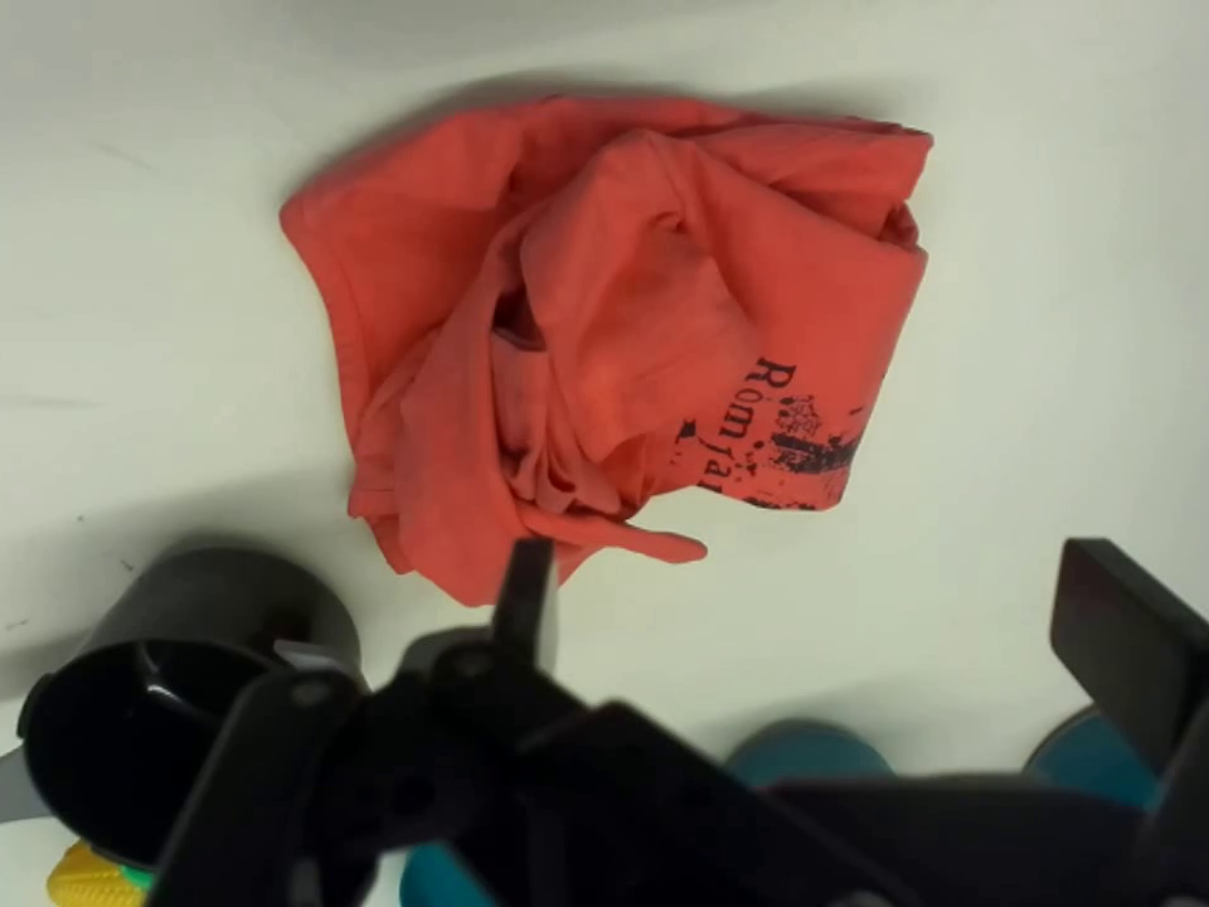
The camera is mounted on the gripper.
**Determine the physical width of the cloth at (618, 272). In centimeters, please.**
23 cm.

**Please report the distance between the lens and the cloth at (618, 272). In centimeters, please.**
33 cm.

